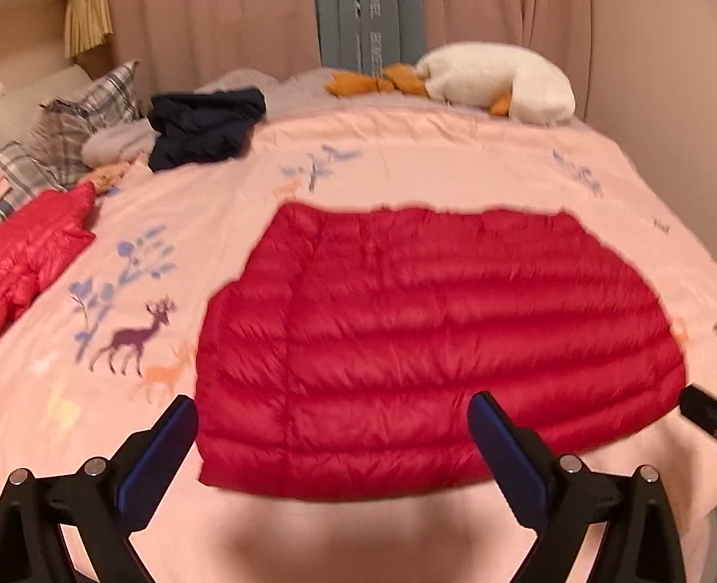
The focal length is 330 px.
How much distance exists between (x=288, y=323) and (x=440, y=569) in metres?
0.197

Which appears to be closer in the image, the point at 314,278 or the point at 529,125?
the point at 314,278

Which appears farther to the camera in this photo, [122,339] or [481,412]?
[122,339]

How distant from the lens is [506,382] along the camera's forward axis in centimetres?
18.1

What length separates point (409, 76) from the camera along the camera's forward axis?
83.6cm

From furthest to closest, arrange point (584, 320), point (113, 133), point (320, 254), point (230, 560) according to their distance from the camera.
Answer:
point (113, 133) → point (320, 254) → point (584, 320) → point (230, 560)

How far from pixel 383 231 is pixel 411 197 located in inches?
9.36

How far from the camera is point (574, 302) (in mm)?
211

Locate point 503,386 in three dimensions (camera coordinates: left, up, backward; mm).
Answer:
(-90, -56, -180)

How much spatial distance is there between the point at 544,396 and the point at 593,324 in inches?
3.10

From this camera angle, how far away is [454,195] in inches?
19.68

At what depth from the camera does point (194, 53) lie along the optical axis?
3.445 feet

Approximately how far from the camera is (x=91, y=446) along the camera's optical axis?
0.195 m

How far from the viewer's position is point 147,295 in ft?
1.128

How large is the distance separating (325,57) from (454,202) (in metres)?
1.132

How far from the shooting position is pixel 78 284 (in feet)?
1.208

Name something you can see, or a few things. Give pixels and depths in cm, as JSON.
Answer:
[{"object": "dark navy garment", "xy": [203, 126], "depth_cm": 61.8}, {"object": "white goose plush", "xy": [493, 86], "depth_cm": 70.9}, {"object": "pink bedspread", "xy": [339, 554], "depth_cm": 15.8}]

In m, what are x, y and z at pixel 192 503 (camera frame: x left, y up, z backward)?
(0.117, -0.152, -0.176)
